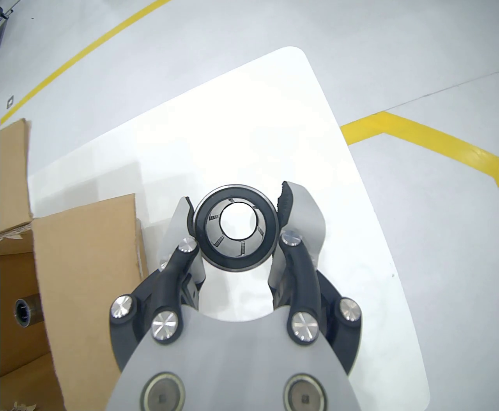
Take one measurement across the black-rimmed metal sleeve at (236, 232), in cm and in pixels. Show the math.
True size ≈ 4.9 cm
Endpoints: (236, 184), (236, 271)
Size in pixels = 271 − 184 = 87 px
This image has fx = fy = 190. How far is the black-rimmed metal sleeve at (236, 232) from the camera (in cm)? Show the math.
Depth = focal length × true size ÷ size in pixels = 190 × 4.9 ÷ 87 = 10.7 cm
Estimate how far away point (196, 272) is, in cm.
8.9
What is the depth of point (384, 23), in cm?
83.3
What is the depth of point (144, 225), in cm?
32.9
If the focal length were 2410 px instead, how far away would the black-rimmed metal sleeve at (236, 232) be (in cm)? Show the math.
Depth = focal length × true size ÷ size in pixels = 2410 × 4.9 ÷ 87 = 135.7 cm
